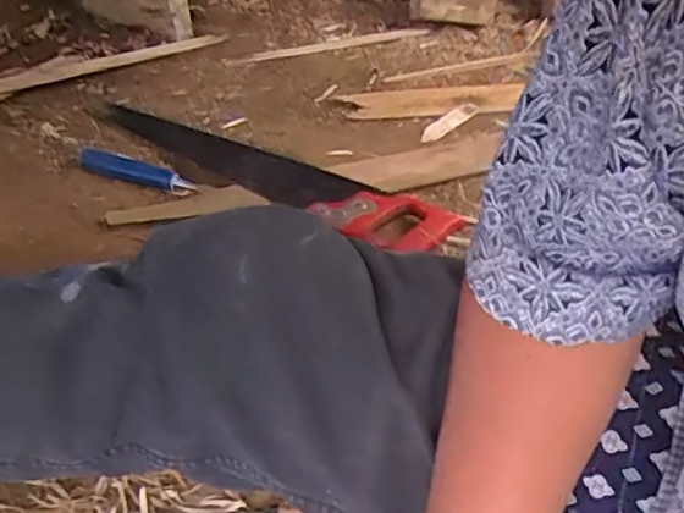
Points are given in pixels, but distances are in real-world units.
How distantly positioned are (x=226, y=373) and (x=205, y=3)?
0.926 metres

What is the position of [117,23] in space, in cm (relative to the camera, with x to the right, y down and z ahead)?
(-33.9, -35.2, 105.9)

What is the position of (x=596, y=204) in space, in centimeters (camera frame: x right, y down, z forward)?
(9.9, -2.0, 27.2)

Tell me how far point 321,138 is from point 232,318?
51.9 cm

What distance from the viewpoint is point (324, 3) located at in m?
1.223

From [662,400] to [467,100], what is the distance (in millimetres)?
662

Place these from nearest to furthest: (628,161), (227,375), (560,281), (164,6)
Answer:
(628,161) → (560,281) → (227,375) → (164,6)

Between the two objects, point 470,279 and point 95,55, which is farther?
point 95,55

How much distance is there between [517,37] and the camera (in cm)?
121.9

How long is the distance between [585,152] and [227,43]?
870 mm

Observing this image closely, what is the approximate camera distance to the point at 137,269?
0.443m

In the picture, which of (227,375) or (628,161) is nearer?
(628,161)

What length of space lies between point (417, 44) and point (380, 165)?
0.398 m

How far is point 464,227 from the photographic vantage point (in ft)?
2.482

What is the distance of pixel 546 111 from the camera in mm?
291

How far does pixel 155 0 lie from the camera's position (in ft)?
3.285

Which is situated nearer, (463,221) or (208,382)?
(208,382)

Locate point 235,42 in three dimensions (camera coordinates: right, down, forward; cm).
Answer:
(-16.3, -32.8, 107.0)

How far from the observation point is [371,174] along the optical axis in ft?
2.672

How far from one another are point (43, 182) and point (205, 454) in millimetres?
490

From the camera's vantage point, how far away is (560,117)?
291mm

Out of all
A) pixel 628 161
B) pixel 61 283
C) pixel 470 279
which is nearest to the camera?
pixel 628 161

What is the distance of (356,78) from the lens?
3.309 ft
